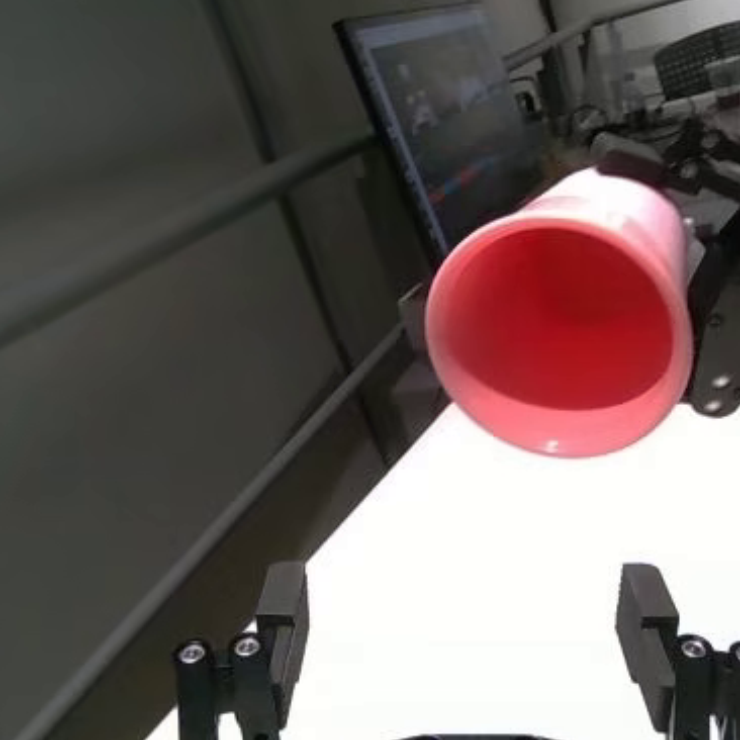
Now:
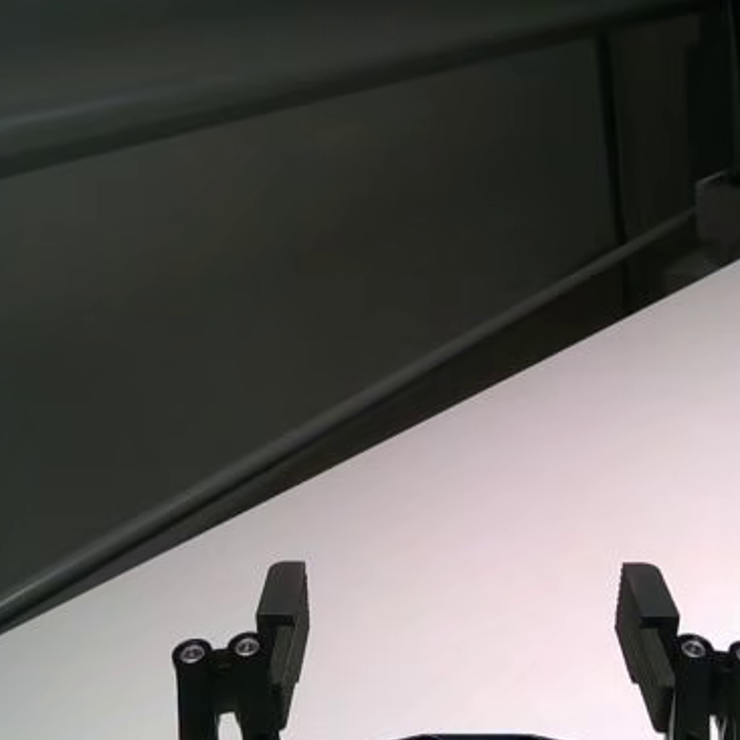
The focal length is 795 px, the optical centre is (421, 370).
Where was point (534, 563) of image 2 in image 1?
out of view
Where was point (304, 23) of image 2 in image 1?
out of view
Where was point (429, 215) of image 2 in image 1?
[154, 399]
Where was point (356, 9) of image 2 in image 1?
[26, 220]
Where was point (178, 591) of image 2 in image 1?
out of view
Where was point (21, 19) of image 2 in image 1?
out of view
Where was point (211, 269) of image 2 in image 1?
out of view
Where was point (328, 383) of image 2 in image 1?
[89, 604]
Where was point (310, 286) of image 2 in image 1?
[44, 512]
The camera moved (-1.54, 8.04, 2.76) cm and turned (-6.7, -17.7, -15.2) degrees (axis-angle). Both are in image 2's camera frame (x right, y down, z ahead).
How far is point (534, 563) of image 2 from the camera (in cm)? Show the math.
Same point in image 1: out of view, so can't triangulate
Depth by eye ~ 38.7 cm
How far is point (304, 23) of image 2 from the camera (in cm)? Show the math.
Same point in image 1: out of view, so can't triangulate
Depth by eye ~ 98.8 cm
